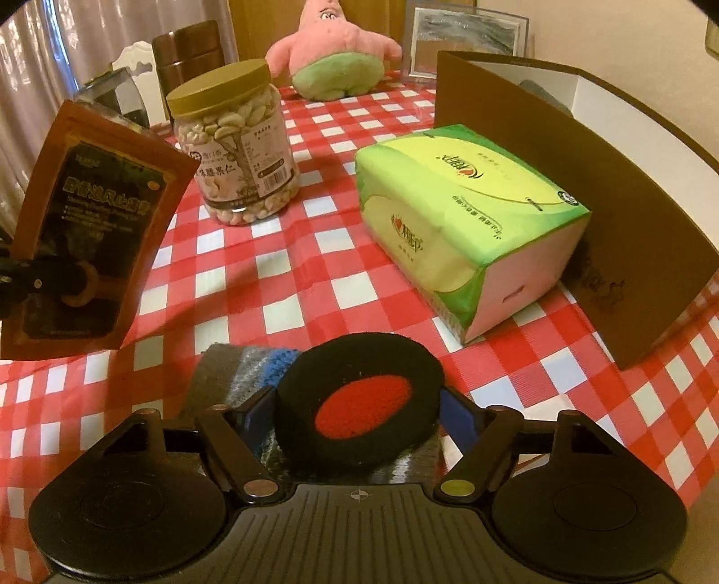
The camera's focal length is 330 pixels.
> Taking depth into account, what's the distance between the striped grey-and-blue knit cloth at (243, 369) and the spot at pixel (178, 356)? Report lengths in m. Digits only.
0.071
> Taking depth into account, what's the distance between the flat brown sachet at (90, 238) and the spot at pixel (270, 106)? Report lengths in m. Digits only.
0.177
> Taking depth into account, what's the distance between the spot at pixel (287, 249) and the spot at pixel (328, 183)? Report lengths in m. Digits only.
0.097
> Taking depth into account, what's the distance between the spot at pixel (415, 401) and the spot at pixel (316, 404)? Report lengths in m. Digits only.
0.041
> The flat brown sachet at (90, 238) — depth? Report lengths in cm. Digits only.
14.5
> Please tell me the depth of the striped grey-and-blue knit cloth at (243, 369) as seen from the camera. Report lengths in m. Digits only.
0.182
